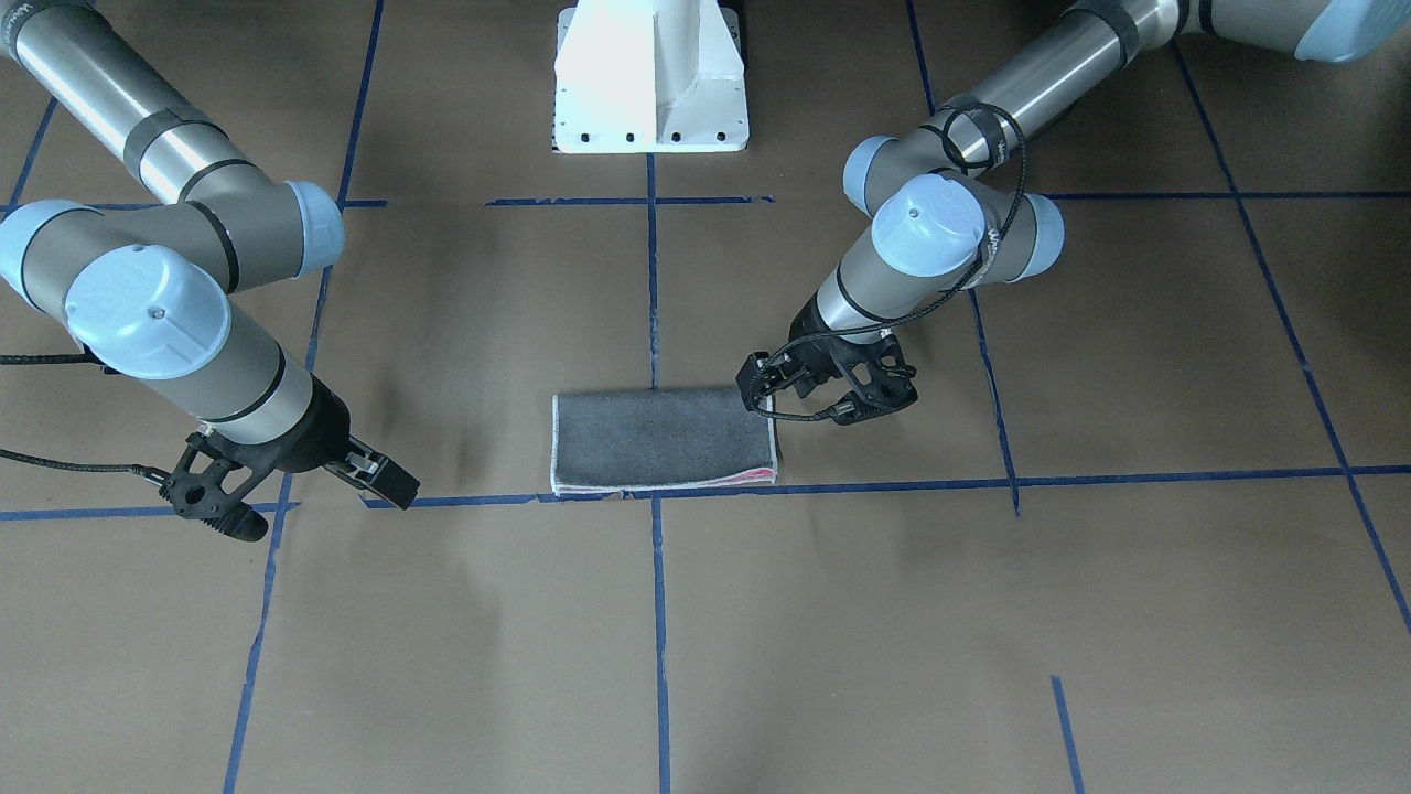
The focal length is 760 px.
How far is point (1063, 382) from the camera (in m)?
0.914
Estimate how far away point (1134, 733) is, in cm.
75.5
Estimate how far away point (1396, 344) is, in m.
0.962
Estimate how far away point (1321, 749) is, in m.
0.756
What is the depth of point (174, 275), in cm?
45.6
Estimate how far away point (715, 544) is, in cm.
81.5
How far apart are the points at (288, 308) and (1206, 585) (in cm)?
108.5
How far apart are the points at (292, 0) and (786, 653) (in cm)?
114.6
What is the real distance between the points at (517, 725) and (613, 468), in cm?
27.2
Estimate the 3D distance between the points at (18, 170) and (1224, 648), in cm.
152.4
